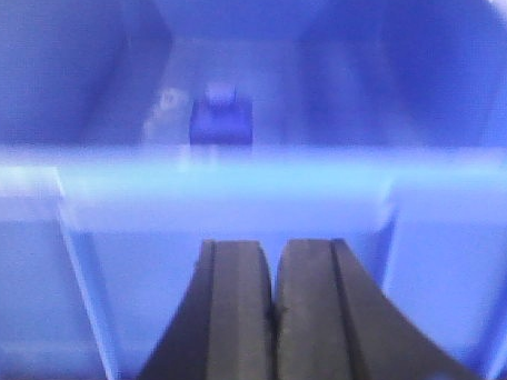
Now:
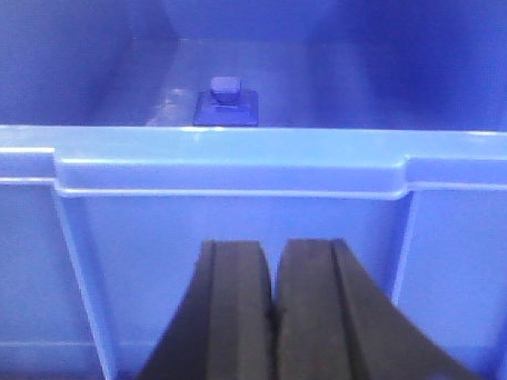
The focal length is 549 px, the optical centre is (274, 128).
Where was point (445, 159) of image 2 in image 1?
[426, 185]
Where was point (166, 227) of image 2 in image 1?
[166, 246]
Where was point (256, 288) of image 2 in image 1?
on the gripper
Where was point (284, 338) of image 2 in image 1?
on the gripper
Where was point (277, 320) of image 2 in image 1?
on the gripper
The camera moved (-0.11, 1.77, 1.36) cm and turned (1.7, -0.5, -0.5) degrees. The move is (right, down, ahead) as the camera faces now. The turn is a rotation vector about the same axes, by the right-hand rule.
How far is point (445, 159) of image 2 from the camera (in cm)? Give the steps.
Same point in image 1: (426, 185)
Lens distortion: small
Corrected for the turn = (426, 185) rotated by (-1.7, 0.5, 0.5) degrees = (431, 203)
Parallax in y = 203 − 159 = 44 px
Pixels from centre = 203 − 128 = 75 px
Depth = (focal length × move down − pixels from centre × move ahead) / parallax = (549 × 1.77 − 75 × 1.36) / 44 = (971.73 − 102) / 44 = 869.73 / 44 = 19.8 cm
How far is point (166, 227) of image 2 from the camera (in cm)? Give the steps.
Same point in image 1: (166, 246)
Lens distortion: small
Corrected for the turn = (166, 246) rotated by (-1.7, 0.5, 0.5) degrees = (169, 262)
Parallax in y = 262 − 227 = 35 px
Pixels from centre = 262 − 128 = 134 px
Depth = (focal length × move down − pixels from centre × move ahead) / parallax = (549 × 1.77 − 134 × 1.36) / 35 = (971.73 − 182.24) / 35 = 789.49 / 35 = 22.6 cm
